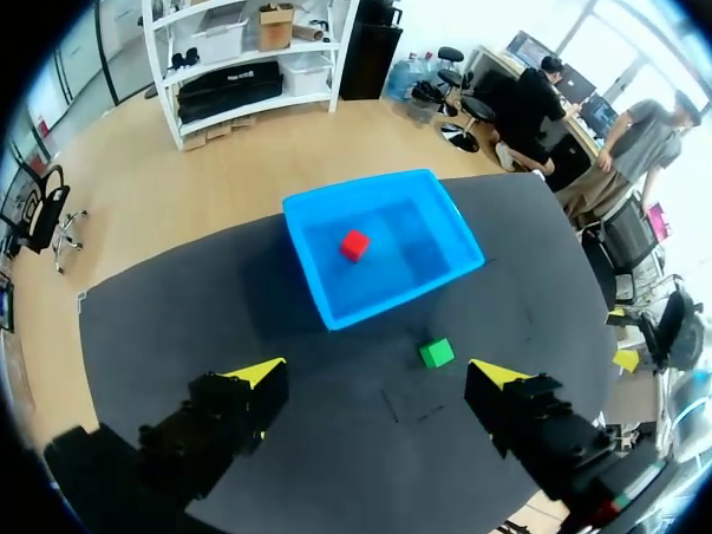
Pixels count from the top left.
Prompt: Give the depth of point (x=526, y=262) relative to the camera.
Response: Roughly 41.2 centimeters.

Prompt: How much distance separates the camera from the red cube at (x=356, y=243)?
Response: Roughly 32.0 centimeters.

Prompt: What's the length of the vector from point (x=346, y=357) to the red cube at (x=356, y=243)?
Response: Roughly 14.5 centimeters.

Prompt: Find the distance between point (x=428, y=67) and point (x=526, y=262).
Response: Roughly 197.6 centimeters.

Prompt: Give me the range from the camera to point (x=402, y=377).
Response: Roughly 29.9 centimeters.

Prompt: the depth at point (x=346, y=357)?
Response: Roughly 30.0 centimeters.

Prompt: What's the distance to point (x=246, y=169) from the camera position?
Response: Roughly 122.3 centimeters.

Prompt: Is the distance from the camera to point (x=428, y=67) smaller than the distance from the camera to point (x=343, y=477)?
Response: No.

